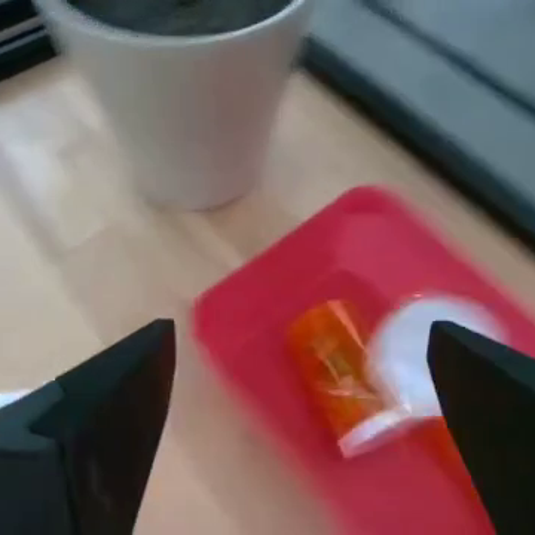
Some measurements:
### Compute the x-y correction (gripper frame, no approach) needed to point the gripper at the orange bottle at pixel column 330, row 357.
1.1 inches to the right, 2.8 inches down

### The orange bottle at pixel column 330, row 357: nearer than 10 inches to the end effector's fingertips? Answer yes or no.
yes

